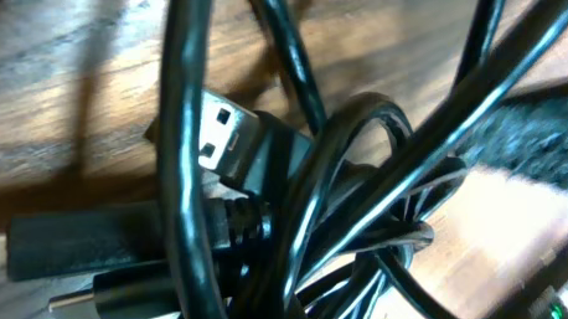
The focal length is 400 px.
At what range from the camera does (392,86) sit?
0.339 feet

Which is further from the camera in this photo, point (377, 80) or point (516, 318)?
point (516, 318)

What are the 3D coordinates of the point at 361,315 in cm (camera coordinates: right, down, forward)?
(2.0, 4.1, 10.9)

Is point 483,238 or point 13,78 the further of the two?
point 483,238

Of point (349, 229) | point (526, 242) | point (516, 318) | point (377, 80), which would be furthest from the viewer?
point (516, 318)

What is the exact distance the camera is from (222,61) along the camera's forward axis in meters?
0.067

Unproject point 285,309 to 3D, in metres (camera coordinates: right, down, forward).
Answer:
(0.000, 0.025, 0.069)

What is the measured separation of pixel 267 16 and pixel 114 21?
26 mm

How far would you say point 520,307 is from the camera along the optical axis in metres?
0.427

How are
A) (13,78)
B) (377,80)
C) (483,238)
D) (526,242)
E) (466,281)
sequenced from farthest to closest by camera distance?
(526,242) > (466,281) > (483,238) > (377,80) > (13,78)

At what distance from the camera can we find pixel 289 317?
7.0cm

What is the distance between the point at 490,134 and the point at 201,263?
0.248 feet

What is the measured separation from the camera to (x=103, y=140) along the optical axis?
0.200 feet

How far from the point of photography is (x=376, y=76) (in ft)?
0.319

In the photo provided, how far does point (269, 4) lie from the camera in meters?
0.066

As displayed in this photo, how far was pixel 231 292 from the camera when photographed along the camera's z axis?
0.240 feet

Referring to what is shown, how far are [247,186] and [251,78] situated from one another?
0.020 m

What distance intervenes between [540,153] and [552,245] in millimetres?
422

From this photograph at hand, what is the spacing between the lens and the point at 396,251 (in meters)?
0.104

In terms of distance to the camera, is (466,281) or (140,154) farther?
(466,281)

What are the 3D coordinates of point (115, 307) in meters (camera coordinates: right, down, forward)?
(-0.026, 0.023, 0.062)

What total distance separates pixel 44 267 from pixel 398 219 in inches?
3.06

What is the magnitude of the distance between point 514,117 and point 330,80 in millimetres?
41
